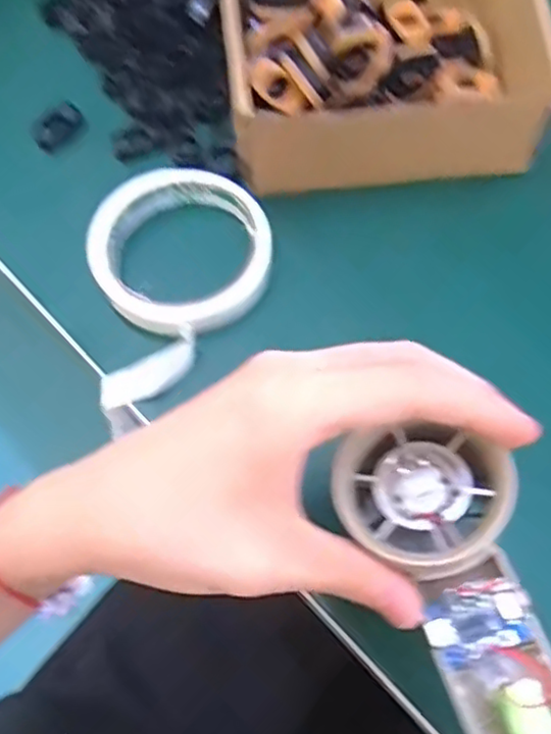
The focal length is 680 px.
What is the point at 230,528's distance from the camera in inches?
8.21

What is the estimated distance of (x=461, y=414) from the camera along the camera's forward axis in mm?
208

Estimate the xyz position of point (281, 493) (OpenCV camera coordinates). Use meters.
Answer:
(0.002, 0.040, 0.208)

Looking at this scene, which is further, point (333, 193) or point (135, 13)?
point (135, 13)

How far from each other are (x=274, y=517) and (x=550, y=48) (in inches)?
11.23

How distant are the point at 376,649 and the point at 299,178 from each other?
24.6 centimetres

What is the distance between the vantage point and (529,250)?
39.2 cm

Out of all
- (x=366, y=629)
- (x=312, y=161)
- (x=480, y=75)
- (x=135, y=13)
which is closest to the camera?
(x=366, y=629)

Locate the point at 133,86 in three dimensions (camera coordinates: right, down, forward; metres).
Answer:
(-0.084, -0.164, 0.427)

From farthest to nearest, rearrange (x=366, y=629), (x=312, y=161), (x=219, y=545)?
(x=312, y=161), (x=366, y=629), (x=219, y=545)

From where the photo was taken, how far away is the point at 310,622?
40.6 centimetres

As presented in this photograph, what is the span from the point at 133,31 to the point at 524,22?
235mm

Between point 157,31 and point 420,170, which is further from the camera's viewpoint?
point 157,31

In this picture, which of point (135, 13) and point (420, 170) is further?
point (135, 13)

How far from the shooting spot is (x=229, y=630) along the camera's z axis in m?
0.389

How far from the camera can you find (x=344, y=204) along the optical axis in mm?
395

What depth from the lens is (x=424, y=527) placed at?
0.722 ft

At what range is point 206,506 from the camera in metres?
0.207

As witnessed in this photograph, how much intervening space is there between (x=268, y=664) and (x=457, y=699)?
0.210m

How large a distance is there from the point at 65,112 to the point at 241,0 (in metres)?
0.118

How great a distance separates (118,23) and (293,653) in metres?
0.407

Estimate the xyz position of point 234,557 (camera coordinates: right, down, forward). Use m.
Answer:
(-0.013, 0.061, 0.212)

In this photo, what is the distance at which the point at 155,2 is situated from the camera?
0.443 metres
